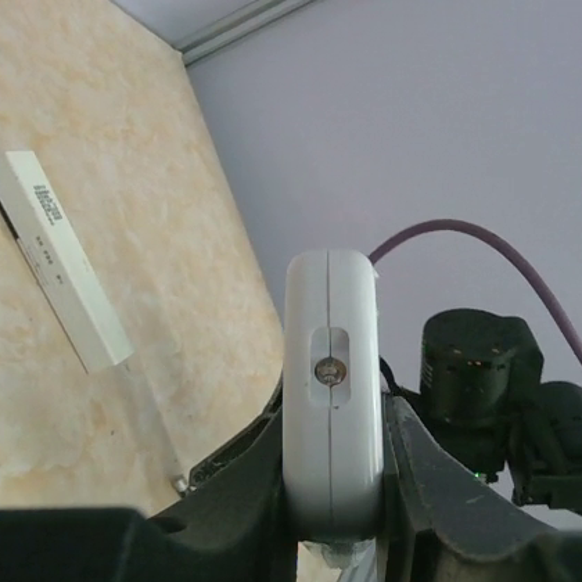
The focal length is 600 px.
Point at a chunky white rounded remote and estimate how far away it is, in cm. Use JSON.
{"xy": [330, 304], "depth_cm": 10.8}
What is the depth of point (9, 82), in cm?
44.0
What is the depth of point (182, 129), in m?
0.73
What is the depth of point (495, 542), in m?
0.07
